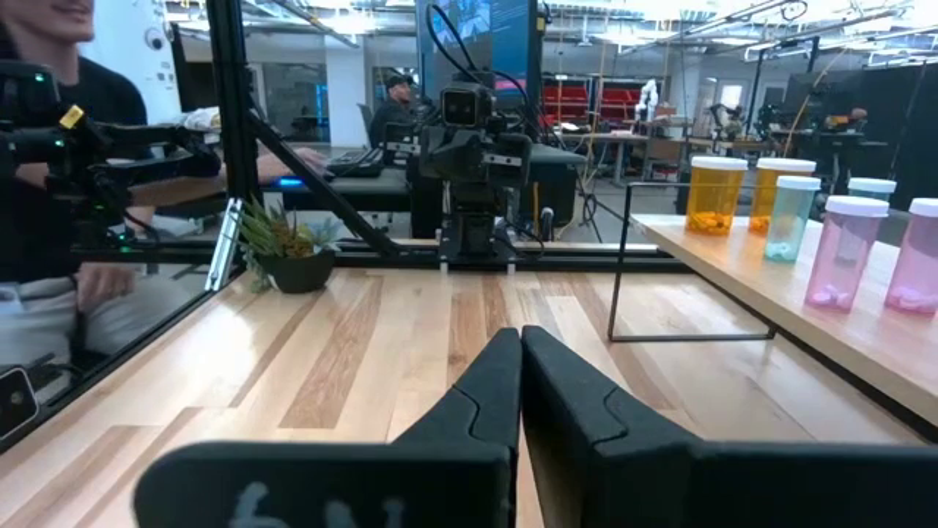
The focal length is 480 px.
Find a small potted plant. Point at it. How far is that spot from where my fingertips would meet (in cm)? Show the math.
Where the fingertips would meet: pixel (521, 347), depth ≈ 10.9 cm
Small potted plant: pixel (290, 248), depth ≈ 64.1 cm
Ahead = object depth - fingertip depth = 64.1 - 10.9 = 53.2 cm
Right of the fingertips ≈ -26.0 cm
Down from the fingertips ≈ -4.3 cm
Distance = √(ahead² + right² + down²) = √(53.2² + (-26.0)² + (-4.3)²) = 59.4 cm
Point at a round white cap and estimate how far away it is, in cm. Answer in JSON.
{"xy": [718, 166], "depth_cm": 46.7}
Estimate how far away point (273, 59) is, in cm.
329.4
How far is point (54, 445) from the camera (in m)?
0.333
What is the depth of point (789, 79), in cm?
367.5
